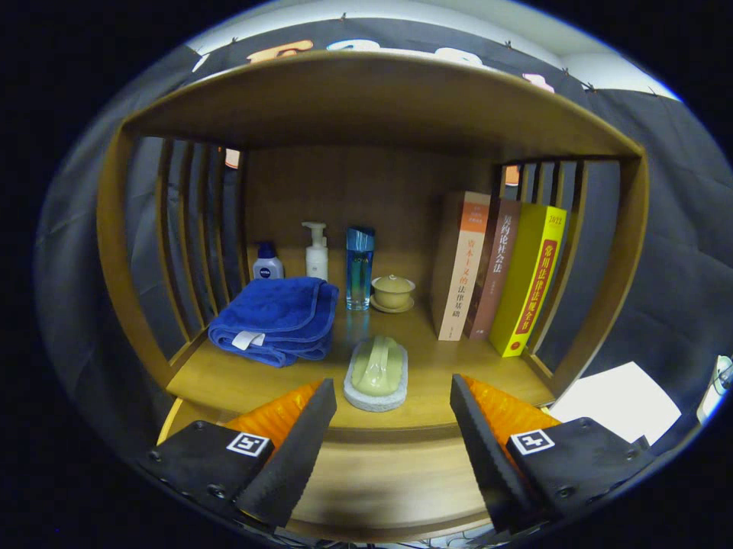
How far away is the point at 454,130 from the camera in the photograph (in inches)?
11.00

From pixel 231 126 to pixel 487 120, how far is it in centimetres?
34.0

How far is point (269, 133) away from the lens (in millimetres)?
325

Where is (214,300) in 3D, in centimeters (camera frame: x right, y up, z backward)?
(-27.8, -5.1, -39.3)

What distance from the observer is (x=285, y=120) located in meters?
0.266

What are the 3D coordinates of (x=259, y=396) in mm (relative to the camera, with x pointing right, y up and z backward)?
(-138, -171, -257)

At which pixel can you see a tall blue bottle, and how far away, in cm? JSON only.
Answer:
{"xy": [358, 268], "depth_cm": 47.5}

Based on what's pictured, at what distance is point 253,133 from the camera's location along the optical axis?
0.308 metres

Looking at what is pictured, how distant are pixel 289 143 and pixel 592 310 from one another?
58.1 cm

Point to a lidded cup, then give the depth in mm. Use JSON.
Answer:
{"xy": [392, 291], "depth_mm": 462}

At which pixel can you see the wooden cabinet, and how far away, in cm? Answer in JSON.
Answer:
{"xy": [369, 99], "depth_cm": 20.4}

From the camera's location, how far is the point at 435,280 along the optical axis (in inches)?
19.03

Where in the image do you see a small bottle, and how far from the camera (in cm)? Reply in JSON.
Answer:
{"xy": [268, 263], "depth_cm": 48.8}

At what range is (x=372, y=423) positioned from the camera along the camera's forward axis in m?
0.231

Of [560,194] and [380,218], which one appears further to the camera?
[380,218]

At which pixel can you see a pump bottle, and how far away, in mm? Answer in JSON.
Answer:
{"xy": [315, 251], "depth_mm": 486}

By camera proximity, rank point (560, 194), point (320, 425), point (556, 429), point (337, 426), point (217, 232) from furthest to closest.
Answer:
point (217, 232) > point (560, 194) > point (337, 426) > point (320, 425) > point (556, 429)

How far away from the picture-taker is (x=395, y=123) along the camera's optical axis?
0.936 ft

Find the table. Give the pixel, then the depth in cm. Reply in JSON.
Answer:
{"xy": [431, 366], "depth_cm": 33.6}

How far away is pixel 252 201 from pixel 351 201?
217 millimetres

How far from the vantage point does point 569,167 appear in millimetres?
250

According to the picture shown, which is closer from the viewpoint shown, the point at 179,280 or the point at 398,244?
the point at 179,280

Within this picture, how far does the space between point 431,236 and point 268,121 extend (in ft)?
1.324
